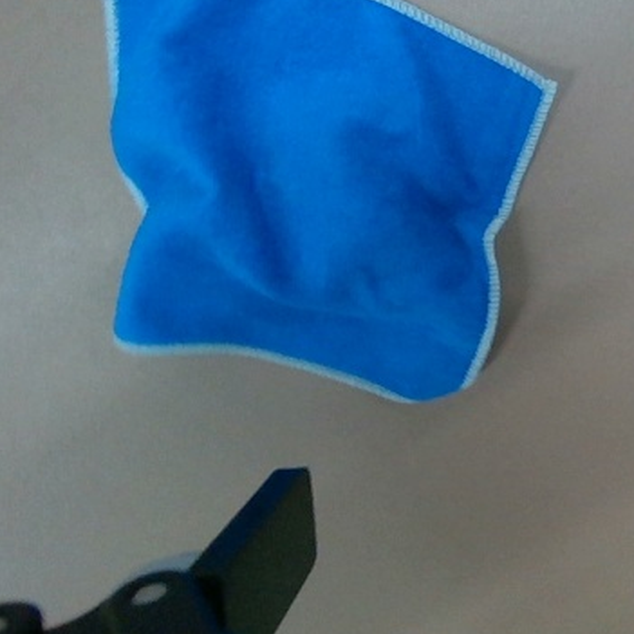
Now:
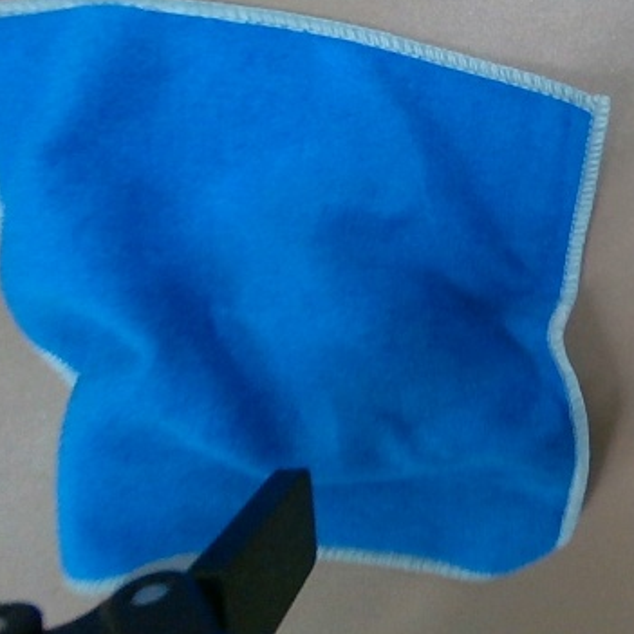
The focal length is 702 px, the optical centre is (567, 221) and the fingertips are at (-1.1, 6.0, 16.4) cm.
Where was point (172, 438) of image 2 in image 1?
[212, 254]
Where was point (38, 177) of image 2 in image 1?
[158, 57]
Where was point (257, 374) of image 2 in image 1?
[277, 224]
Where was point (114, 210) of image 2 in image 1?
[203, 90]
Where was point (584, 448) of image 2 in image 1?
[493, 319]
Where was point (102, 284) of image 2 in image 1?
[189, 138]
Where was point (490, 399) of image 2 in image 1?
[435, 272]
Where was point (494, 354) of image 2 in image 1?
[444, 242]
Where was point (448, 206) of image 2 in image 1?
[433, 135]
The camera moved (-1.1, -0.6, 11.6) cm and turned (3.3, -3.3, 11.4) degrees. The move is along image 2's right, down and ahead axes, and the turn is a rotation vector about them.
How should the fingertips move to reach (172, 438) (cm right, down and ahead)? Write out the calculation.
Match in image 1: (212, 254)
Lens distortion: small
Without the rotation = (212, 254) rotated by (-3.3, 3.3, -11.4) degrees = (276, 357)
Shift in x = 276 − 172 = 104 px
Pixels from centre = 276 − 567 = -291 px
Depth = (focal length × move right − pixels from centre × move ahead) / shift = (702 × (-1.1) − (-291) × 11.6) / 104 = (-772.2 − (-3375.6)) / 104 = 2603.4 / 104 = 25.0 cm
Right of the camera ≈ -14.2 cm
Down from the camera ≈ 7.8 cm
From the fingertips = (right, down, depth) − fingertips = (-14.2, 7.8, 25.0) − (-1.1, 6.0, 16.4) = (-13.1, 1.8, 8.6) cm
Would closing now pinch that exact spot? no
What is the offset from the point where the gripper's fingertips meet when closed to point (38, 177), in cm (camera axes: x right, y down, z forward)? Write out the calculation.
Match in image 1: (158, 57)
Lens distortion: small
Without the rotation = (158, 57) rotated by (-3.3, 3.3, -11.4) degrees = (194, 180)
Shift in x = 194 − 38 = 156 px
Pixels from centre = 194 − 567 = -373 px
Depth = (focal length × move right − pixels from centre × move ahead) / shift = (702 × (-1.1) − (-373) × 11.6) / 156 = (-772.2 − (-4326.8)) / 156 = 3554.6 / 156 = 22.8 cm
Right of the camera ≈ -17.4 cm
Down from the camera ≈ -1.4 cm
From the fingertips = (right, down, depth) − fingertips = (-17.4, -1.4, 22.8) − (-1.1, 6.0, 16.4) = (-16.3, -7.4, 6.4) cm
Would closing now pinch that exact spot? no
